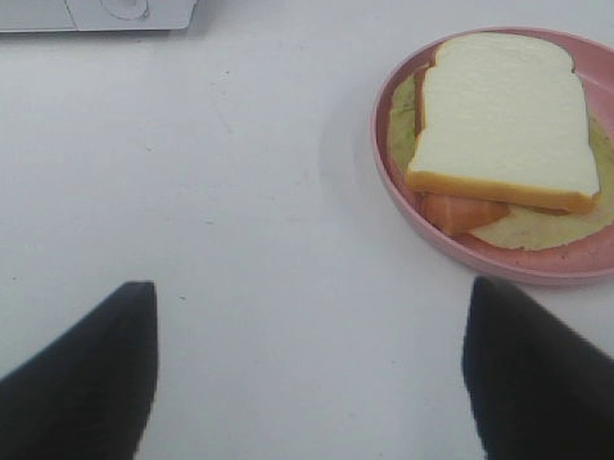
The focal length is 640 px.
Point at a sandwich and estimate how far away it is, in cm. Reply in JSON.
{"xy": [504, 154], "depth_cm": 38.1}
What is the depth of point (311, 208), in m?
0.425
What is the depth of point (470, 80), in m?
0.418
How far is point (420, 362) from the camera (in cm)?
35.6
